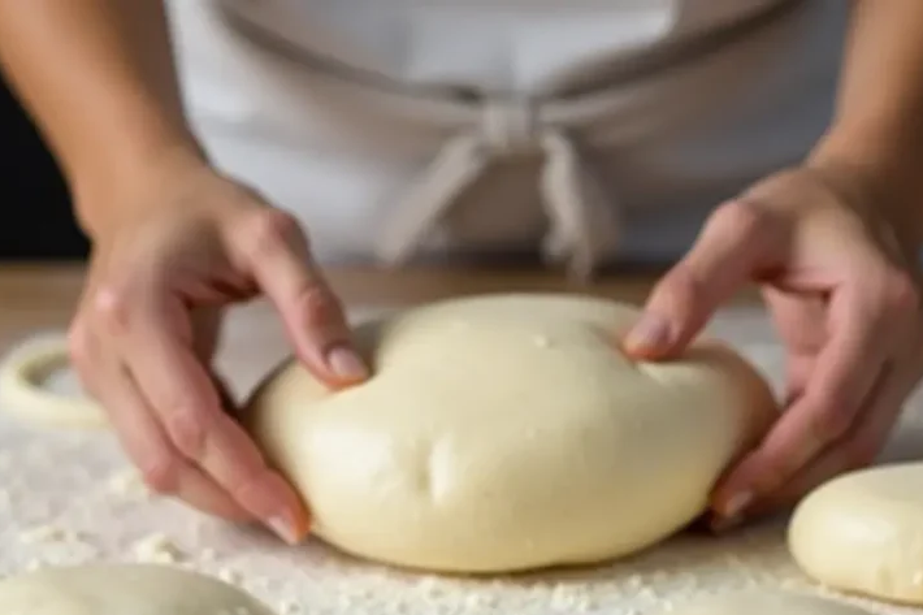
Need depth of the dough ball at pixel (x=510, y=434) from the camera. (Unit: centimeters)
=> 121.5 centimeters from the camera.
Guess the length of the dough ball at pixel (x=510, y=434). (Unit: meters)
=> I make the dough ball at pixel (x=510, y=434) about 0.230 meters.
